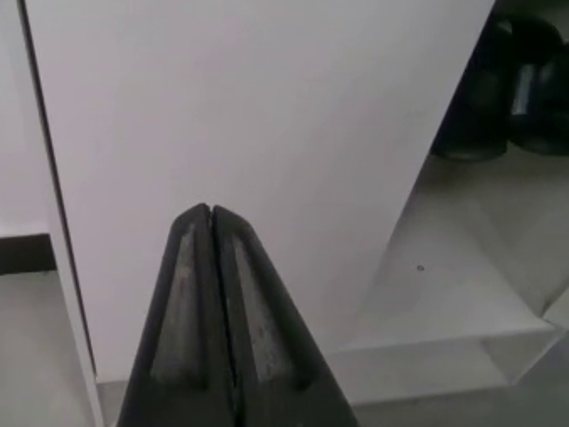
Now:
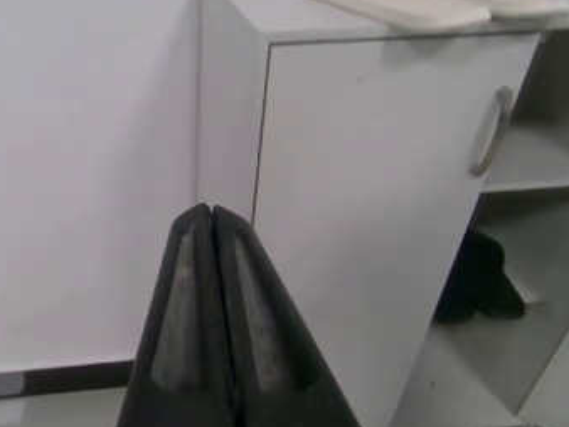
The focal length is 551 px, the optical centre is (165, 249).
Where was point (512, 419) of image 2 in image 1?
[534, 321]
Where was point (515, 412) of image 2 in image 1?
[540, 312]
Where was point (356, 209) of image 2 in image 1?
out of view
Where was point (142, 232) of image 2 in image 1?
out of view
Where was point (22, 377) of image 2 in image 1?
out of view
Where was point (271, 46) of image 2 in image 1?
out of view
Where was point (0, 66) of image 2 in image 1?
out of view
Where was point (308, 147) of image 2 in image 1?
out of view
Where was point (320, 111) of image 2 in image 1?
out of view
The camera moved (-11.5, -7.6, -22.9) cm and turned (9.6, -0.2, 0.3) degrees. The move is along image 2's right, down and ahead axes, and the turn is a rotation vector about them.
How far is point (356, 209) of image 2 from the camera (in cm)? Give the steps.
Match in image 1: out of view, so can't triangulate
Estimated depth ~ 46.0 cm
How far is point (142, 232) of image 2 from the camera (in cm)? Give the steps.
Match in image 1: out of view, so can't triangulate
Estimated depth ~ 67.7 cm
